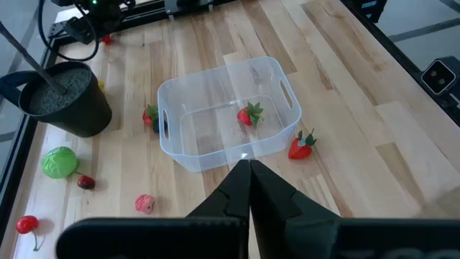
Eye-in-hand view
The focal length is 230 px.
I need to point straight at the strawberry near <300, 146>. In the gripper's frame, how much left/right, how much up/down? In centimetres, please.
You'd move 9.2 centimetres right and 8.4 centimetres down.
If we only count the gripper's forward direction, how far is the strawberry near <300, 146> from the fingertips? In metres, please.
Approx. 0.224 metres.
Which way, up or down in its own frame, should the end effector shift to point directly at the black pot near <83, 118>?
Move the gripper down.
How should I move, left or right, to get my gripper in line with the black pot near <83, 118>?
Left!
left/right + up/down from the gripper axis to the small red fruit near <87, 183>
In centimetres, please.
It's 23.8 centimetres left and 14.5 centimetres down.
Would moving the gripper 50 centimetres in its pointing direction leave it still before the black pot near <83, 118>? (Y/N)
N
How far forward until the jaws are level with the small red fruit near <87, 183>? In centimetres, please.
21.6 centimetres.
